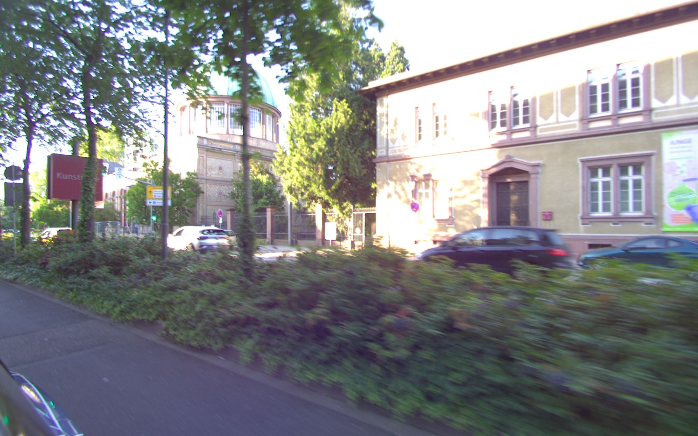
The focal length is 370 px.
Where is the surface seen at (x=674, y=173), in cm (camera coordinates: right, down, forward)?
(1344, -179, 1574)

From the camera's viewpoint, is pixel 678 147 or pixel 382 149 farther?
pixel 382 149

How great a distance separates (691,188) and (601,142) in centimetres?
370

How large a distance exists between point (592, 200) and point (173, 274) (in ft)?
59.5

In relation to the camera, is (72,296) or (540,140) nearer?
(72,296)

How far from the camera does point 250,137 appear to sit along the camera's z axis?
17.6 ft

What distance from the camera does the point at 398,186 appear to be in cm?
2332

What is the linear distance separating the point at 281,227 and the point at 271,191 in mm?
3867

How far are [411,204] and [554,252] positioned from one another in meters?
11.3

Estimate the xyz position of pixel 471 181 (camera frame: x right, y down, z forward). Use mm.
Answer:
(6700, -1972, 20691)

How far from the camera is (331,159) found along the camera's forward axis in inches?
881

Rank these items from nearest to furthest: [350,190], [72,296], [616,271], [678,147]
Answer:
[616,271], [72,296], [678,147], [350,190]

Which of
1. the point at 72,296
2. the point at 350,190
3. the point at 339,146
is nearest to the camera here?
the point at 72,296

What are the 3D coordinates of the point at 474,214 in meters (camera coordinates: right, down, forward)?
(6.83, -0.21, 20.53)

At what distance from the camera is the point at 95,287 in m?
7.13

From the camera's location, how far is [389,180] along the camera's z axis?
23662mm

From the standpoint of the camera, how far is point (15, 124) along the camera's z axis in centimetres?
1530

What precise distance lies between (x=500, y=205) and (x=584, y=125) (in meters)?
5.27

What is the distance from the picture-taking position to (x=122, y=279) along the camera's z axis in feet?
23.7

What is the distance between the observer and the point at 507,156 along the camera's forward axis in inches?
765

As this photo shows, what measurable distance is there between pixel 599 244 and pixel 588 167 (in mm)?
10656

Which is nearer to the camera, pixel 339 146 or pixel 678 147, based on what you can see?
pixel 678 147

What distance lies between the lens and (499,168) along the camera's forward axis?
777 inches
